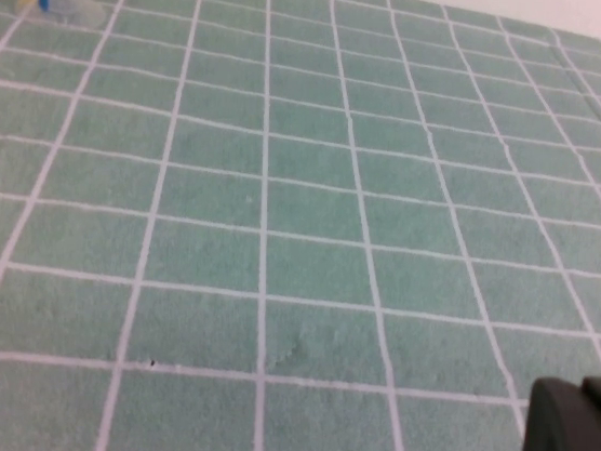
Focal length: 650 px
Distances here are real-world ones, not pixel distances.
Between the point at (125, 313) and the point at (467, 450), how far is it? roughly 138 millimeters
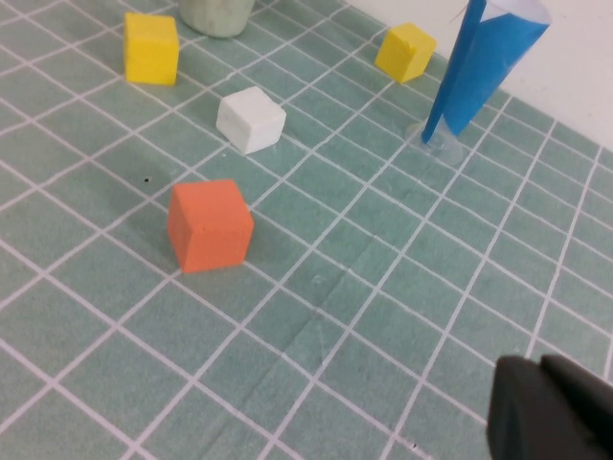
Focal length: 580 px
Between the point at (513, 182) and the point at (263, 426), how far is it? roughly 309 millimeters
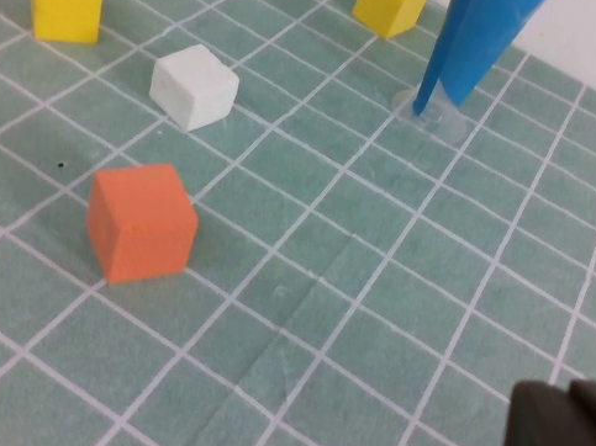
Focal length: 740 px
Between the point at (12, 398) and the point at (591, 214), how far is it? roughly 359 millimeters
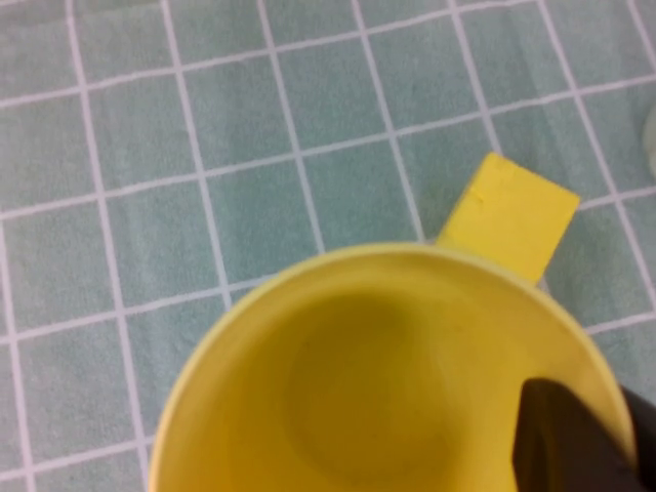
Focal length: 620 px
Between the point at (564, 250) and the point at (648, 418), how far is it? roughly 185 millimeters
